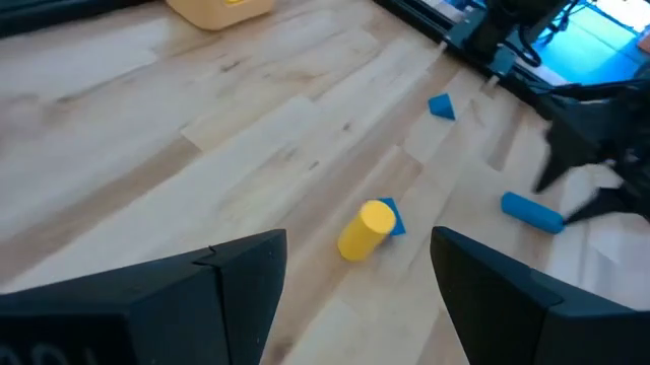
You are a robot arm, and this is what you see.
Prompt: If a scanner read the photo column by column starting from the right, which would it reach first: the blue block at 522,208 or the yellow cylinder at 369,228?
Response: the blue block

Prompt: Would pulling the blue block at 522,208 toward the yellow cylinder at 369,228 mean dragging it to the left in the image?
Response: yes

